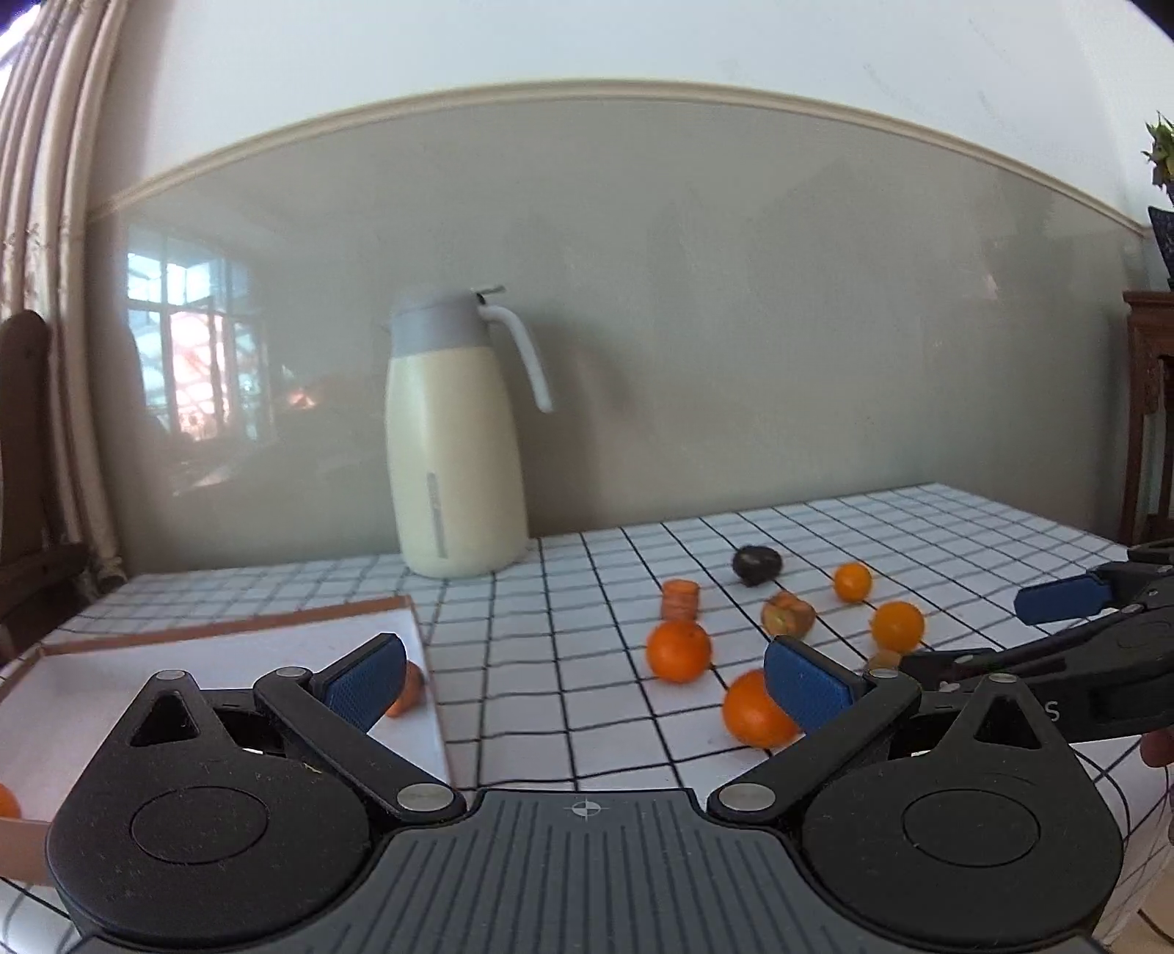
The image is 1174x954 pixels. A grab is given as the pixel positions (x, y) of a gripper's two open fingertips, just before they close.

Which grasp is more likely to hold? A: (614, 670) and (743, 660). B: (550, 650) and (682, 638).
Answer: A

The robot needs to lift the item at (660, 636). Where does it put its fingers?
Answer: [[608, 676], [747, 655]]

